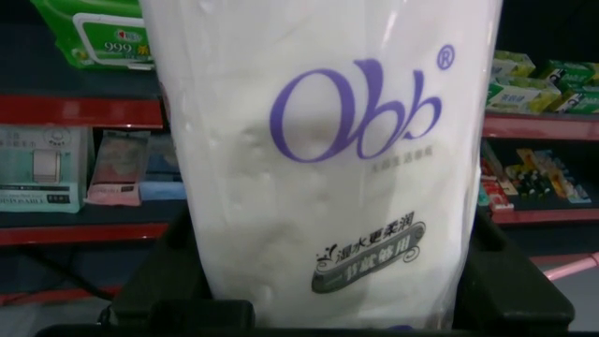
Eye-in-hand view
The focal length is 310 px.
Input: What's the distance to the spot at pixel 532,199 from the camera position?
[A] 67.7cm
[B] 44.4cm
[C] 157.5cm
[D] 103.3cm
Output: [D]
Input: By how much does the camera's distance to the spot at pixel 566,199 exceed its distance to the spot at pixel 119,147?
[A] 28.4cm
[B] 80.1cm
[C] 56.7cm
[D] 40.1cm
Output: [A]
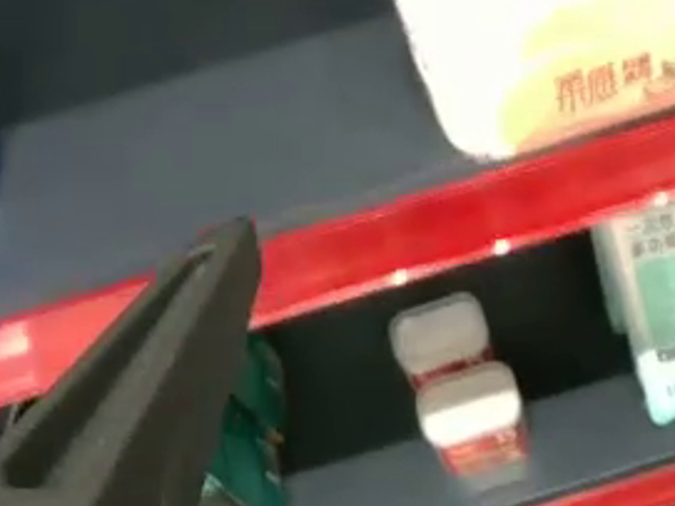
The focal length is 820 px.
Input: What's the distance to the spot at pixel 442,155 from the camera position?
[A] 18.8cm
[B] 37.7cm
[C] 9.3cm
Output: [B]
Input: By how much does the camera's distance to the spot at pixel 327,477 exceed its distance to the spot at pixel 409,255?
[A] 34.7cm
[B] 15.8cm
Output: [A]
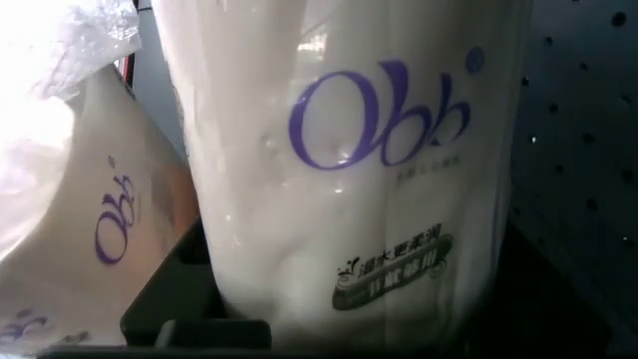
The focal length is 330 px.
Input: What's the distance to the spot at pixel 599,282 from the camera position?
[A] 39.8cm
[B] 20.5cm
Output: [B]
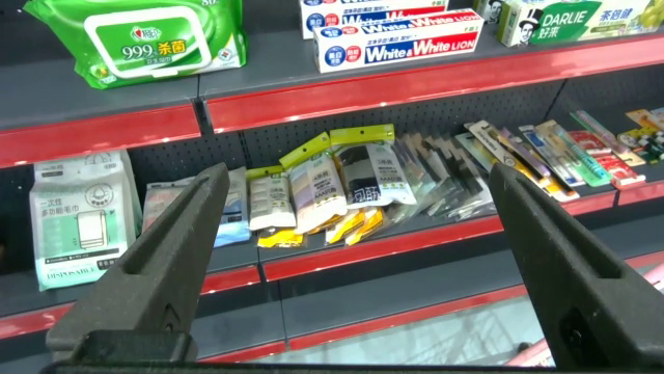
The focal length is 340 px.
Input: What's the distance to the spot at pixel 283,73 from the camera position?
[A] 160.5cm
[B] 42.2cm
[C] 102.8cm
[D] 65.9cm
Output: [B]
